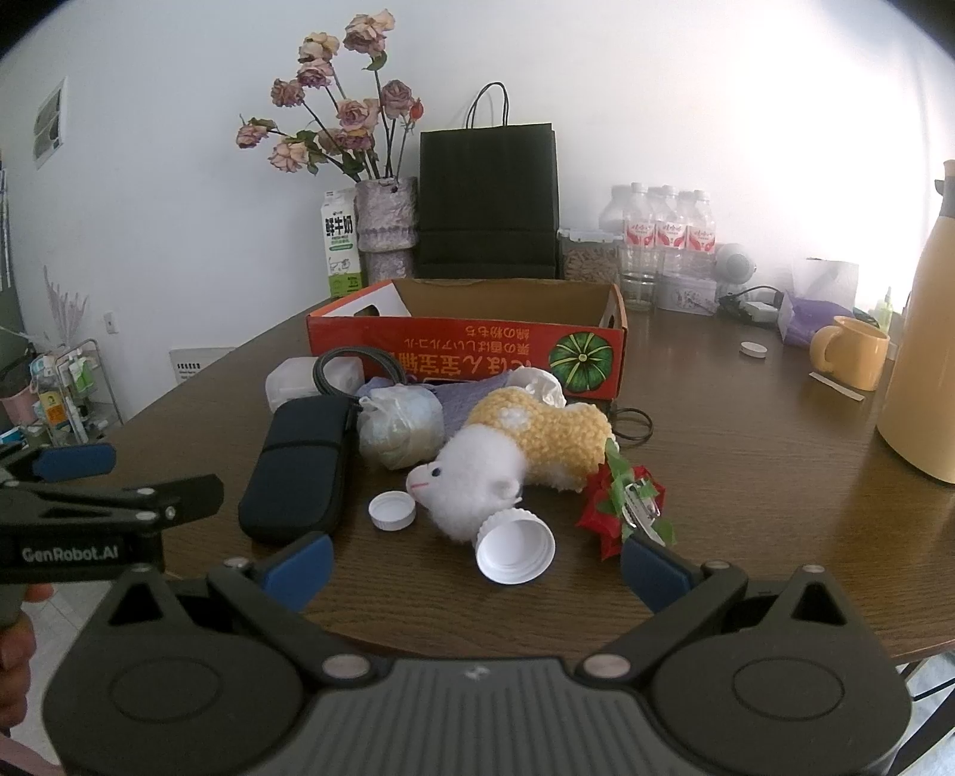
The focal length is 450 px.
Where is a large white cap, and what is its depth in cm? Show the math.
Position in the image: (515, 545)
Edges: (476, 558), (551, 533)
Size in the image = sqrt((551 - 476)**2 + (558 - 533)**2) = 79 px
True size ~ 4.2 cm
Distance from the camera = focal length * true size / size in the image = 450 * 4.2 / 79 = 23.9 cm
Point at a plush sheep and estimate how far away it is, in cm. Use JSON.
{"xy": [515, 440], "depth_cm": 27.5}
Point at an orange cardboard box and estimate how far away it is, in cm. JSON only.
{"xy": [446, 329], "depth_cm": 41.6}
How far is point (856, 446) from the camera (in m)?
0.327
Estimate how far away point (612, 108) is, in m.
0.665
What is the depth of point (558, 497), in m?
0.300
